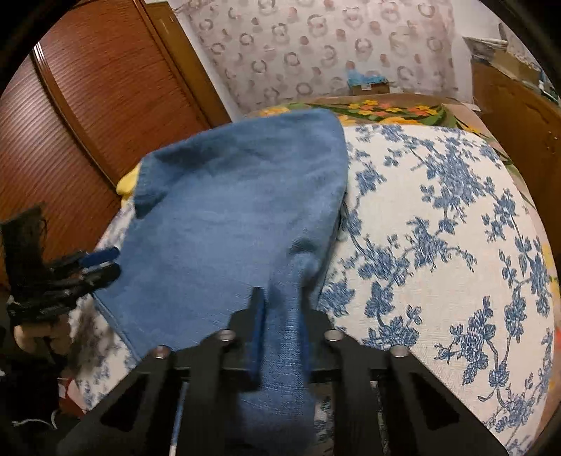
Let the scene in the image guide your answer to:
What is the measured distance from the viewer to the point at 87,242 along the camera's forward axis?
0.600 metres

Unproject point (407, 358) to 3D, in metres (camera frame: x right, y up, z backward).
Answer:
(0.047, -0.043, -0.063)

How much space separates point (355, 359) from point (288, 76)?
80.08 inches

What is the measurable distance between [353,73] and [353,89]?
0.559 feet

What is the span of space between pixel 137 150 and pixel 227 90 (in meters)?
1.427

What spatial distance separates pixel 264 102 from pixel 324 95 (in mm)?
556

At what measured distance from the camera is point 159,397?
0.049 m

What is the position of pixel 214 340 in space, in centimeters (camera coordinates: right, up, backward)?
(-2.4, -3.8, -7.6)

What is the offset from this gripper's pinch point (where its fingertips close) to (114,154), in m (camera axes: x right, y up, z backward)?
(-0.669, 0.391, -0.538)

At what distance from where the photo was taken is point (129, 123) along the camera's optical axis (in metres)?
0.708

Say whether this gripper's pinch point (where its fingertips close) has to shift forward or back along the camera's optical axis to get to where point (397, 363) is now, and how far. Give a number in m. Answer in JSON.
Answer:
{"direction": "back", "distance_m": 0.068}

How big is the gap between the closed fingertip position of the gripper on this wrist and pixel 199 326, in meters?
0.058

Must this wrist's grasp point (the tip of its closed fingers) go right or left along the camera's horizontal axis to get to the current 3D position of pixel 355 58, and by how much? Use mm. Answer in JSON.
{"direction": "right", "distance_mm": 612}

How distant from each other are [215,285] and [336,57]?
6.360ft

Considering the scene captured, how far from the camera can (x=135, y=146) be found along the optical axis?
0.759m

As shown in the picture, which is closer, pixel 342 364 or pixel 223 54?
pixel 342 364

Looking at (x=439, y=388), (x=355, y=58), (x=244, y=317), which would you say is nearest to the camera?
(x=439, y=388)

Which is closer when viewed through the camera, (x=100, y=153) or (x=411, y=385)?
(x=411, y=385)

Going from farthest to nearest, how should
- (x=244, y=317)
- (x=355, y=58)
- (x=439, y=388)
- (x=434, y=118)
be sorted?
(x=355, y=58)
(x=434, y=118)
(x=244, y=317)
(x=439, y=388)

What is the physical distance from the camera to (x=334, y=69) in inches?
53.67

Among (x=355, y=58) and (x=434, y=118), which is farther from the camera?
(x=355, y=58)

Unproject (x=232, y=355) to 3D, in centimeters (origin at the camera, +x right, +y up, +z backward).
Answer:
(-1.7, -4.1, -7.2)

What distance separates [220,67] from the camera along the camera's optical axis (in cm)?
153.3

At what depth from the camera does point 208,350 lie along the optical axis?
71mm

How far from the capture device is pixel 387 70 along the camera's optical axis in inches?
48.20

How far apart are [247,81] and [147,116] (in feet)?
4.089

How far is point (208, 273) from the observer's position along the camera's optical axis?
0.525 ft
